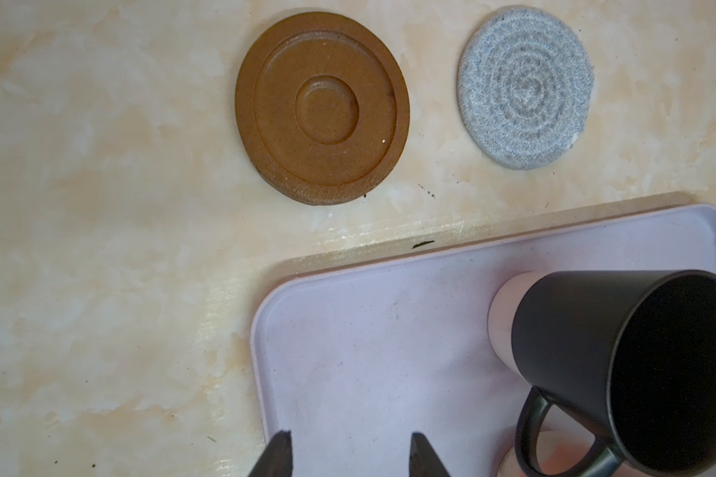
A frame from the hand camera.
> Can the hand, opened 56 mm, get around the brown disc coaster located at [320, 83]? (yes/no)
No.
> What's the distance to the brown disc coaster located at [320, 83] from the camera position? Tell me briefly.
Depth: 218 mm.
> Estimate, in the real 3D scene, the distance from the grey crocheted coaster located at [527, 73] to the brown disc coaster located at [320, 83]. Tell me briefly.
Around 148 mm, point to point.
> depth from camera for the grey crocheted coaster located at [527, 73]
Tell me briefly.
Estimated at 246 mm.
